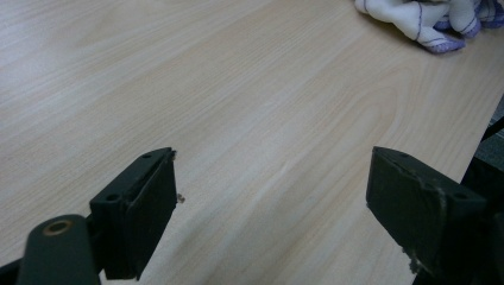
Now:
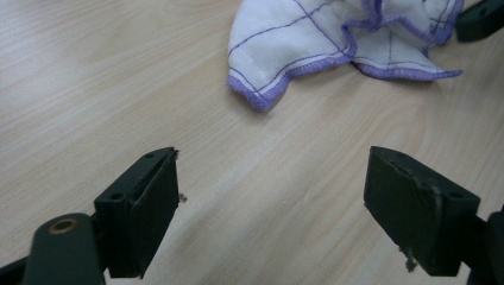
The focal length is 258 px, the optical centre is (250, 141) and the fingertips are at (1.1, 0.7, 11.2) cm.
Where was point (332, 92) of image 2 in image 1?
[312, 74]
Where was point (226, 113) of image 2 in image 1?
[209, 94]
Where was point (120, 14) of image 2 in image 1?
[108, 2]
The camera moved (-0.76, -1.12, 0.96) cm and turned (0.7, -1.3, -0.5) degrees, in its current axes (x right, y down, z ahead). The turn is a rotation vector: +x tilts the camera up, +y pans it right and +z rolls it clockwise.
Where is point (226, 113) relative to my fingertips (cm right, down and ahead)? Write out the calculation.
Same point in image 1: (209, 94)
Lens distortion: small
Without the rotation = (209, 94) rotated by (-0.7, 1.3, 0.5) degrees = (215, 97)
Parallax in y = 97 - 113 = -16 px
Pixels from centre = 97 - 141 = -44 px
Depth = (focal length * move down - pixels from centre * move ahead) / parallax = (258 * (-1.12) - (-44) * 0.96) / (-16) = (-288.96 - (-42.24)) / (-16) = -246.72 / (-16) = 15.4 cm
Right of the camera = (x - centre x) * depth / focal length = (226 - 250) * 15.4 / 258 = -1.4 cm
Down from the camera = (y - centre y) * depth / focal length = (113 - 141) * 15.4 / 258 = -1.7 cm
From the fingertips = (right, down, depth) - fingertips = (-1.4, -1.7, 15.4) - (1.1, 0.7, 11.2) = (-2.5, -2.4, 4.2) cm
Between the fingers? no
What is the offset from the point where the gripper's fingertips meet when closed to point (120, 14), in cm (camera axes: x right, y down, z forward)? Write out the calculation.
Same point in image 1: (108, 2)
Lens distortion: small
Without the rotation = (108, 2) rotated by (-0.7, 1.3, 0.5) degrees = (118, 6)
Parallax in y = 6 - 14 = -8 px, too small to triangulate
Estimated depth ~ 20.1 cm
Right of the camera = (x - centre x) * depth / focal length = (120 - 250) * 20.1 / 258 = -10.1 cm
Down from the camera = (y - centre y) * depth / focal length = (14 - 141) * 20.1 / 258 = -9.9 cm
From the fingertips = (right, down, depth) - fingertips = (-10.1, -9.9, 20.1) - (1.1, 0.7, 11.2) = (-11.2, -10.6, 8.9) cm
Between the fingers? no
